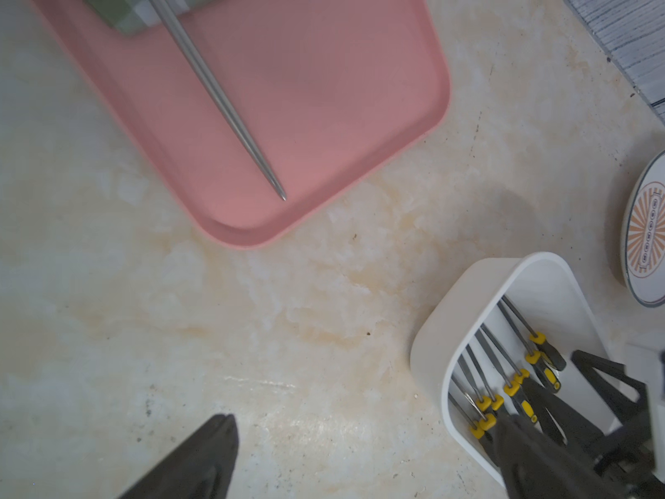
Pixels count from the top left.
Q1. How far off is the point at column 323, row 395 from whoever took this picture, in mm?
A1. about 229 millimetres

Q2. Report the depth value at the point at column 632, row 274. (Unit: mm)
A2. about 339 millimetres

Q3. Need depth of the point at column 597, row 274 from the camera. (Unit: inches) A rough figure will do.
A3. about 13 inches

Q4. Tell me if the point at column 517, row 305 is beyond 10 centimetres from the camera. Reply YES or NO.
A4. YES

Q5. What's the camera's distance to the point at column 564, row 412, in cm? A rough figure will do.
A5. about 20 centimetres

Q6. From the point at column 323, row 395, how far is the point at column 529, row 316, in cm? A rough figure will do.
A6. about 23 centimetres

